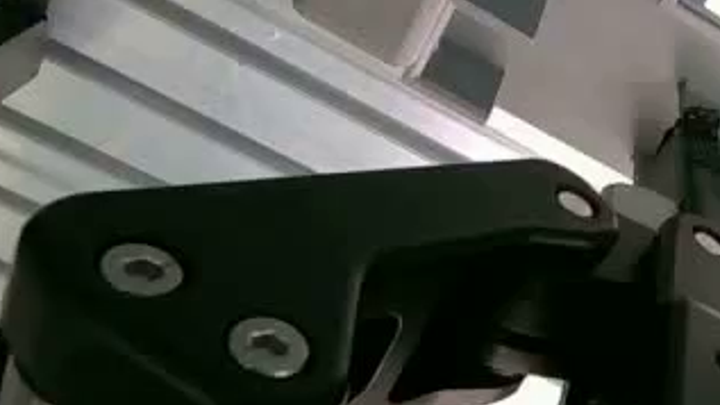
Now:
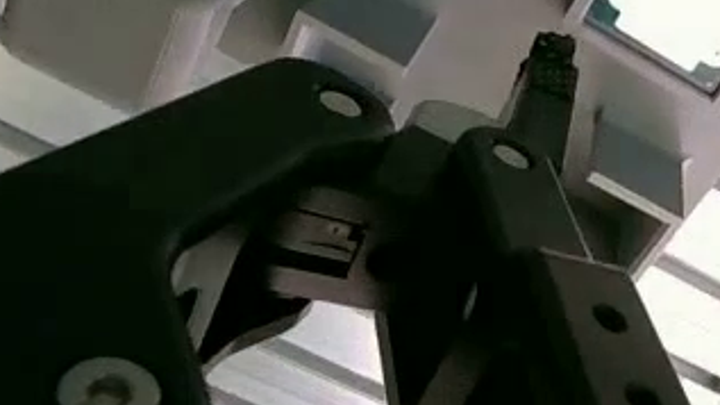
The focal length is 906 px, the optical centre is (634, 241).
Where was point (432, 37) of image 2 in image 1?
[546, 13]
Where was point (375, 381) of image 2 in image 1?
hidden
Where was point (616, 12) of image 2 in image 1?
out of view
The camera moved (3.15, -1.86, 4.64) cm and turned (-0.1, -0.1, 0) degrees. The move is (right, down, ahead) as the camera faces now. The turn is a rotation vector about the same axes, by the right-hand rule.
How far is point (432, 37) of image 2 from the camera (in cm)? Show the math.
Same point in image 1: (546, 13)
Lens distortion: small
Without the rotation = (546, 13) rotated by (0.1, 0.1, 0) degrees = (548, 11)
Disparity in x = 548 - 432 = 116 px
Pixels from centre = 548 - 634 = -86 px
Depth = (focal length · move right - pixels from centre · move ahead) / disparity = (906 · 3.15 - (-86) · 4.64) / 116 = (2853.9 - (-399.04)) / 116 = 3252.94 / 116 = 28.0 cm
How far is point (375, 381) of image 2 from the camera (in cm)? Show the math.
Same point in image 1: hidden, so can't triangulate
Estimated depth ≈ 37.8 cm
